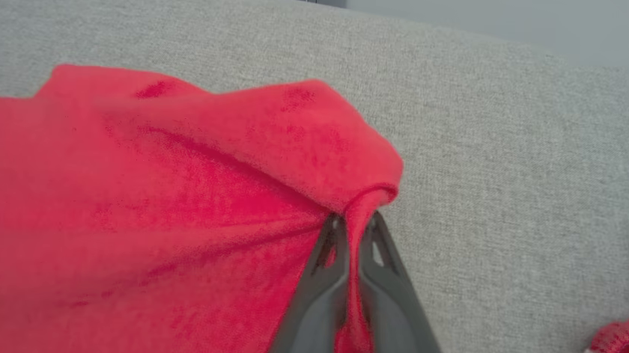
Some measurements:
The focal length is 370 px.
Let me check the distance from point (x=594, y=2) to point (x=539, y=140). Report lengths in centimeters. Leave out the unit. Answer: 39.5
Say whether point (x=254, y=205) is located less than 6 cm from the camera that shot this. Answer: no
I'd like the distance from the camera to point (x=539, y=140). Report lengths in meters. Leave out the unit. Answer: 0.189
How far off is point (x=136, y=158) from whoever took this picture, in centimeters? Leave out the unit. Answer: 13.5
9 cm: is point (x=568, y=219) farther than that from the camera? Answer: yes
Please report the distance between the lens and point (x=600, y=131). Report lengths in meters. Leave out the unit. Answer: 0.198
